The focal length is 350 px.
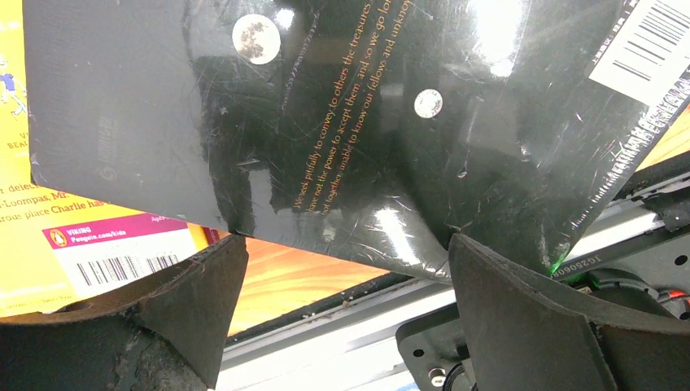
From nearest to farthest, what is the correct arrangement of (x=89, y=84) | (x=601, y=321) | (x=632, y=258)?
(x=601, y=321) → (x=89, y=84) → (x=632, y=258)

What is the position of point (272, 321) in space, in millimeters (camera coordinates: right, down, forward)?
(-47, 73, 209)

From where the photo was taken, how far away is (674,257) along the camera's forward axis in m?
0.18

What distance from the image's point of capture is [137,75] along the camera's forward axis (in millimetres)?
109

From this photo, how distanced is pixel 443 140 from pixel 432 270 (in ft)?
0.20

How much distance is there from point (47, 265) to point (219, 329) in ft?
0.34

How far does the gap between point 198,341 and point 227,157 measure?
60mm

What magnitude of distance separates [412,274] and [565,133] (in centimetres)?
8.3

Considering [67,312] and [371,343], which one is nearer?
[67,312]

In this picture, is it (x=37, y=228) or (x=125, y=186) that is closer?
(x=125, y=186)

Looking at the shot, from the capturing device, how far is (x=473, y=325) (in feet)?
0.40

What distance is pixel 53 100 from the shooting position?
111mm

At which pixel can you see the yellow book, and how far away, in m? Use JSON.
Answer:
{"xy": [50, 236], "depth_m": 0.153}

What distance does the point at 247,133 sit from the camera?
120 mm

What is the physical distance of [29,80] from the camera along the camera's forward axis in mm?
108

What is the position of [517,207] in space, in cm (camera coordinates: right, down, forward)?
(6.8, 0.3, 14.4)

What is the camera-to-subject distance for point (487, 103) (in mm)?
124

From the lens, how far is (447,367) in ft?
0.68

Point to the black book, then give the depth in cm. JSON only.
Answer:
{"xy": [325, 122], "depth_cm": 12.1}
